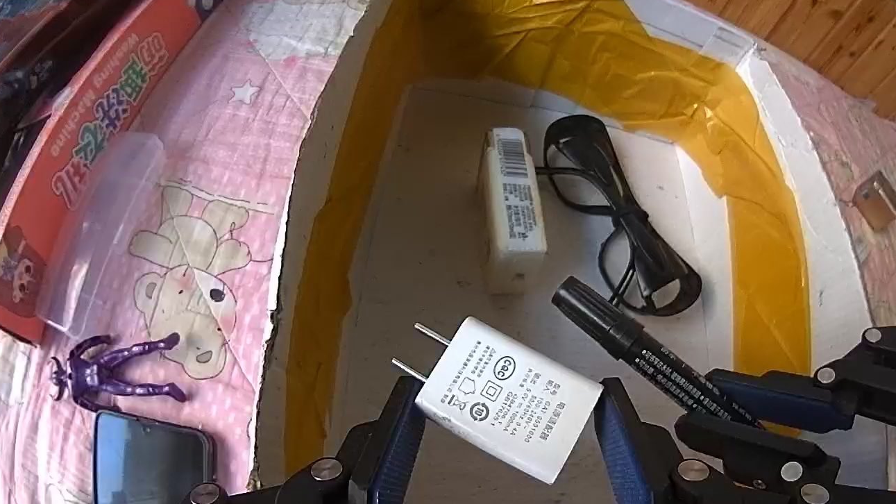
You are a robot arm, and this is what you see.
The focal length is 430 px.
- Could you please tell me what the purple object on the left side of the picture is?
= It is a small purple toy figure with arms and legs.
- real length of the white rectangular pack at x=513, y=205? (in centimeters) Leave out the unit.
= 8.8
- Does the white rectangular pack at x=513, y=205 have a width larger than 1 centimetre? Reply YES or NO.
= YES.
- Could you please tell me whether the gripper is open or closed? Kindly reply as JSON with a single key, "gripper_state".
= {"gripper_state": "open"}
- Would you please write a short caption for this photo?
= Gripper working over a taped cardboard box
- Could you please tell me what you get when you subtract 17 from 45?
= Subtracting 17 from 45 gives 28.
